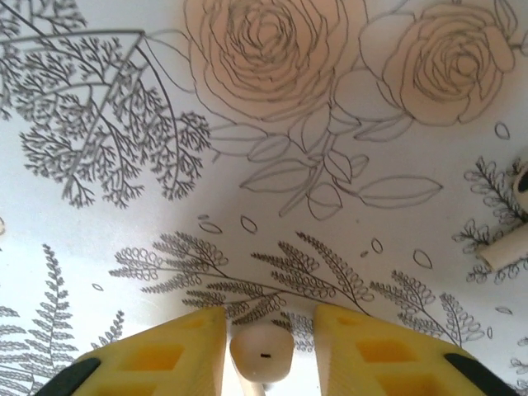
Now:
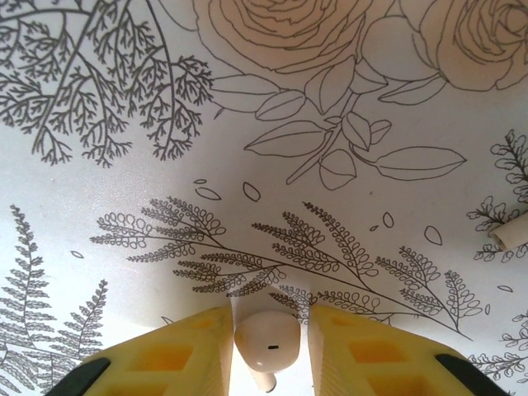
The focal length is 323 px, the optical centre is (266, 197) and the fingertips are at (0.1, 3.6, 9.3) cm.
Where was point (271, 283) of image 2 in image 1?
[272, 310]
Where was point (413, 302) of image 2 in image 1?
[413, 327]
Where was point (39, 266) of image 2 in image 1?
[64, 299]
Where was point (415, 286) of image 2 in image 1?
[412, 310]
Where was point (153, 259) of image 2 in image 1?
[164, 290]
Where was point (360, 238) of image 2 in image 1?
[353, 263]
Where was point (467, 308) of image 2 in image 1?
[468, 332]
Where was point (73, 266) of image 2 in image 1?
[94, 298]
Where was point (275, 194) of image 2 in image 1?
[270, 225]
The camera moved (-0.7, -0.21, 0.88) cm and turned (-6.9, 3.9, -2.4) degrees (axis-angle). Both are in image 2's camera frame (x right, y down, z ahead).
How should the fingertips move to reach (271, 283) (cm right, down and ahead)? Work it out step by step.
Same point in image 1: (272, 310)
Lens distortion: small
Without the rotation = (272, 310) rotated by (6.9, -3.9, 2.4) degrees = (246, 268)
Shift in x = 246 − 271 = -25 px
Pixels from centre = 246 − 266 = -20 px
Depth = (focal length × move right − pixels from centre × move ahead) / shift = (323 × (-0.7) − (-20) × 0.88) / (-25) = (-226.1 − (-17.6)) / (-25) = -208.5 / (-25) = 8.3 cm
Right of the camera = (x − centre x) × depth / focal length = (271 − 266) × 8.3 / 323 = 0.1 cm
Down from the camera = (y − centre y) × depth / focal length = (283 − 197) × 8.3 / 323 = 2.2 cm
From the fingertips = (right, down, depth) − fingertips = (0.1, 2.2, 8.3) − (0.1, 3.6, 9.3) = (0.0, -1.4, -1.0) cm
Would the fingertips close on that exact spot? maybe
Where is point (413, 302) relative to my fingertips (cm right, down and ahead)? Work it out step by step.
Same point in image 1: (413, 327)
Lens distortion: small
Without the rotation = (413, 327) rotated by (6.9, -3.9, 2.4) degrees = (378, 286)
Shift in x = 378 − 413 = -35 px
Pixels from centre = 378 − 266 = 112 px
Depth = (focal length × move right − pixels from centre × move ahead) / shift = (323 × (-0.7) − 112 × 0.88) / (-35) = (-226.1 − 98.56) / (-35) = -324.66 / (-35) = 9.3 cm
Right of the camera = (x − centre x) × depth / focal length = (413 − 266) × 9.3 / 323 = 4.2 cm
Down from the camera = (y − centre y) × depth / focal length = (302 − 197) × 9.3 / 323 = 3.0 cm
From the fingertips = (right, down, depth) − fingertips = (4.2, 3.0, 9.3) − (0.1, 3.6, 9.3) = (4.1, -0.6, 0.0) cm
Would the fingertips close on that exact spot? maybe
